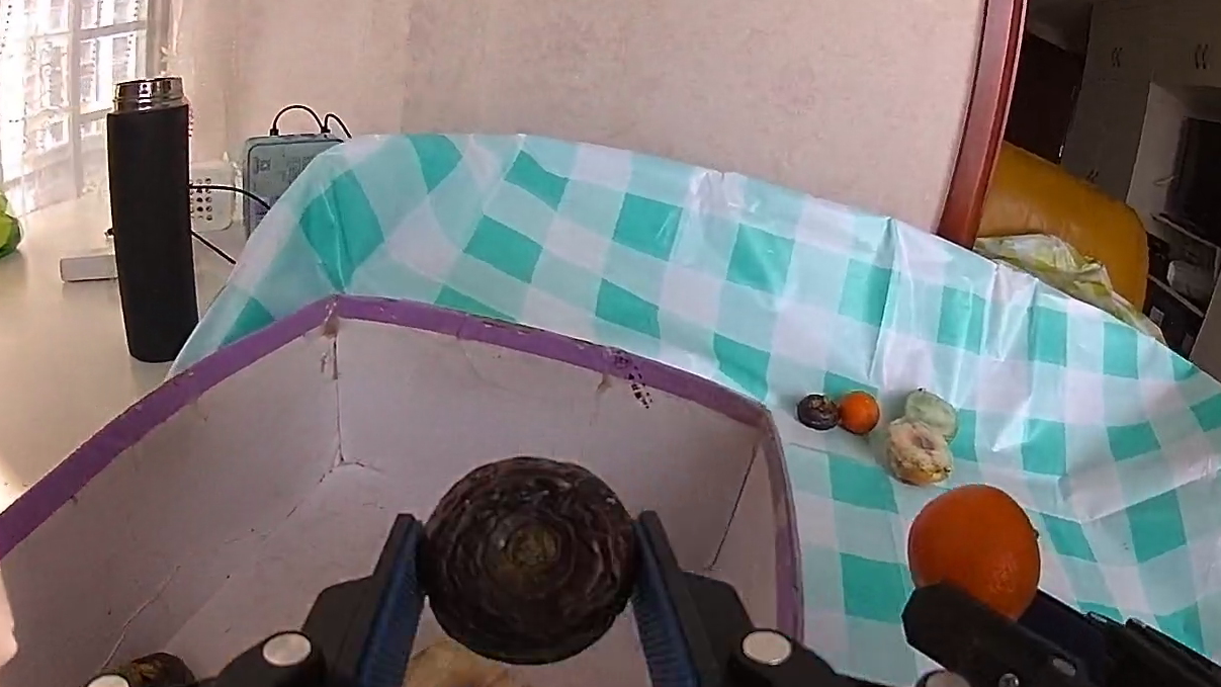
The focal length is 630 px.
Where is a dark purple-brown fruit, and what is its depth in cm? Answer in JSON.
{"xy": [530, 559], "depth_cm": 10.8}
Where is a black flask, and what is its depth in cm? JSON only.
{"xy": [151, 220], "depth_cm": 38.1}
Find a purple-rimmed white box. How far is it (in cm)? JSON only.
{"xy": [58, 483], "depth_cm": 18.5}
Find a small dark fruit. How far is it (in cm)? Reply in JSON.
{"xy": [161, 670], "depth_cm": 21.5}
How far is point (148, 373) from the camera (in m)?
0.42
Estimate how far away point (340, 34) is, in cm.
78.4
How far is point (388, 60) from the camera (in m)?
0.78
